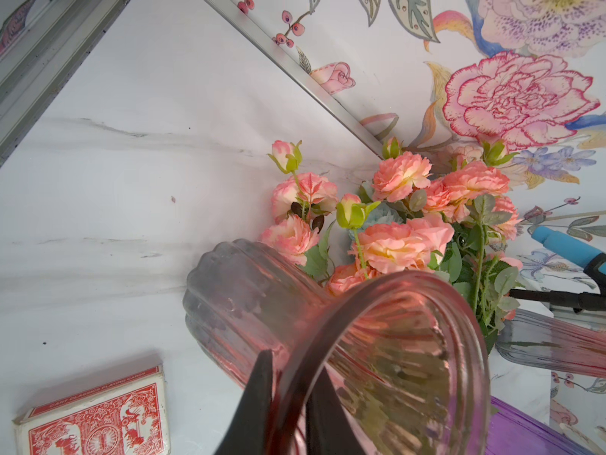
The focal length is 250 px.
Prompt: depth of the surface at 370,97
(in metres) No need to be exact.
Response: about 0.37 metres

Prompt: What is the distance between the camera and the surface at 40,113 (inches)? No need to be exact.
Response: about 8 inches

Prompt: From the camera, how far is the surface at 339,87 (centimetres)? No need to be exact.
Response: about 38 centimetres

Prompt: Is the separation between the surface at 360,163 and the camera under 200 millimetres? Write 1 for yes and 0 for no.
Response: 0

